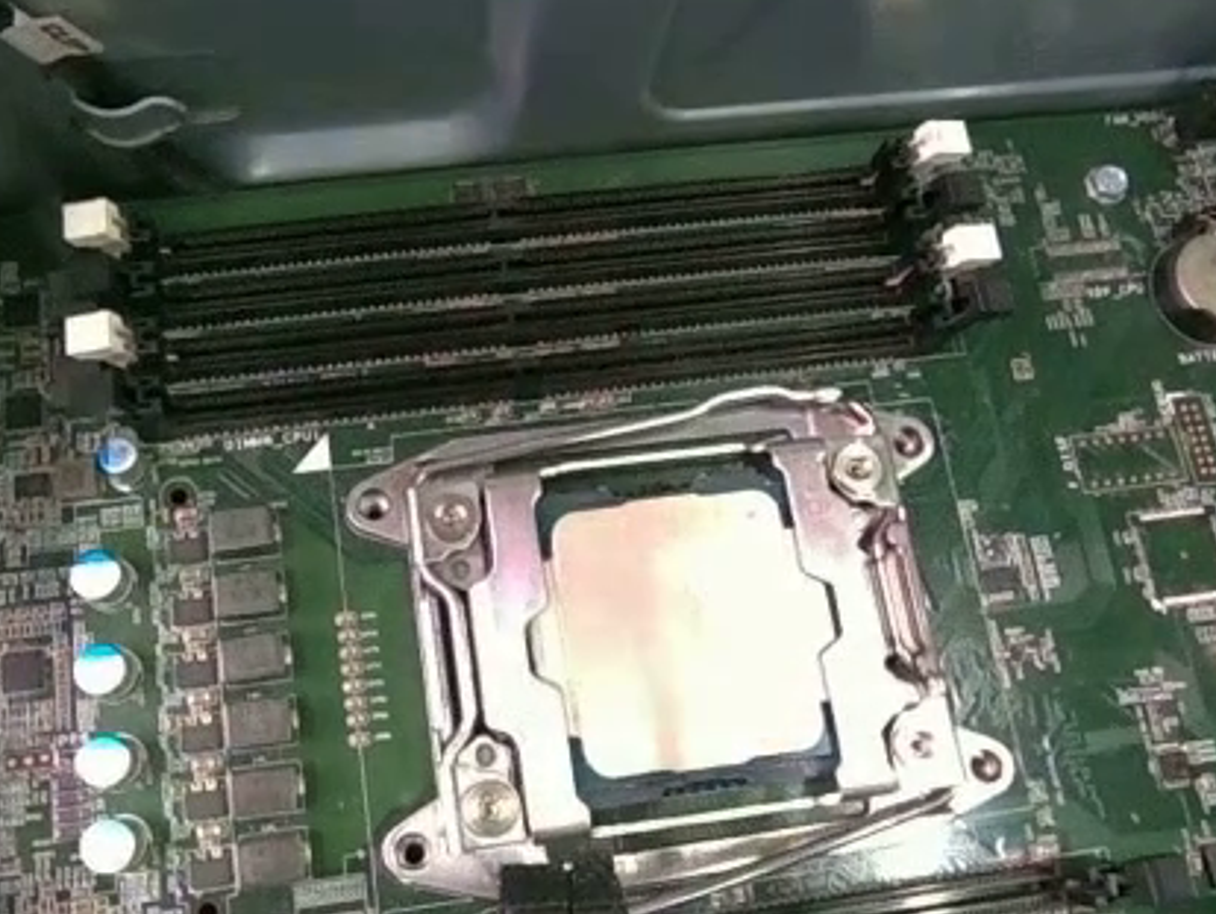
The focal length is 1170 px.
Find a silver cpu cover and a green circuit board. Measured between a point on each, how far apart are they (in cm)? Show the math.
Silver cpu cover: pixel (662, 598), depth ≈ 18.7 cm
Green circuit board: pixel (1138, 495), depth ≈ 20.6 cm
Offset across the image ≈ 8.9 cm
Depth offset = 20.6 − 18.7 = 1.9 cm
Distance = √(offset across the image² + depth offset²) = √(8.9² + 1.9²) = 9.1 cm
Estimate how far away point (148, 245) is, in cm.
19.8
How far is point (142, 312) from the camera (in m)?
0.193
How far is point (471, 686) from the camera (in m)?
0.184
